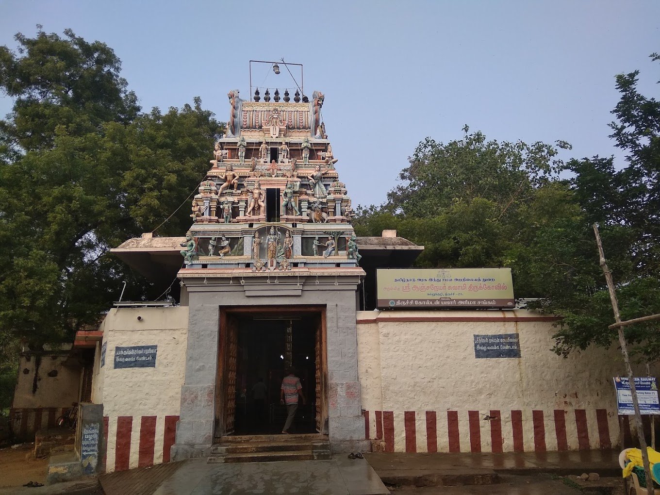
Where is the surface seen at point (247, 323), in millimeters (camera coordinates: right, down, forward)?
(-2811, 2612, 16625)

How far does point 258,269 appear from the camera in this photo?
11.2m

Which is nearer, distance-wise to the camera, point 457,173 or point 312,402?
point 312,402

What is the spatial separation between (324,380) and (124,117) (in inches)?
793

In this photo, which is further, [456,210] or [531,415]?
[456,210]

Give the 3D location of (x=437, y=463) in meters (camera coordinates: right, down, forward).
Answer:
(2.10, 4.21, 9.50)

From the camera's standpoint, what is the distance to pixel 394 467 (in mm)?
9156

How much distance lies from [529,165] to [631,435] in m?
22.7

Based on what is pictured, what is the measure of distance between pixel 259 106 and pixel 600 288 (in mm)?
10542

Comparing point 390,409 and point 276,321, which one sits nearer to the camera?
point 390,409

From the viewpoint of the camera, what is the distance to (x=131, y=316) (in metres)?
11.0

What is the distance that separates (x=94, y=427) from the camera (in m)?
10.2

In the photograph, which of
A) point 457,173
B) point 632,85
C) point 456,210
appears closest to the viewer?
point 632,85

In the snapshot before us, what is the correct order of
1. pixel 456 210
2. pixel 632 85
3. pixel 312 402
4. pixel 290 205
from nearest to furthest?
pixel 632 85, pixel 290 205, pixel 312 402, pixel 456 210

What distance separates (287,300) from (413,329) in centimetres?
294

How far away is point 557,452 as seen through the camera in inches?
411

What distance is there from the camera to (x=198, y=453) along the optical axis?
33.0ft

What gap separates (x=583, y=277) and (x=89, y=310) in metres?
14.2

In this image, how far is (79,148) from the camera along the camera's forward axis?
18.0 meters

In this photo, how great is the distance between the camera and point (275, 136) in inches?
546

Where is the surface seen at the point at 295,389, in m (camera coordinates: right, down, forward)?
(-0.83, 3.38, 11.57)

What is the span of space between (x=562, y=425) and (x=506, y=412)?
1261mm

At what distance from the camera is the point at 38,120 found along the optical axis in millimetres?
20719
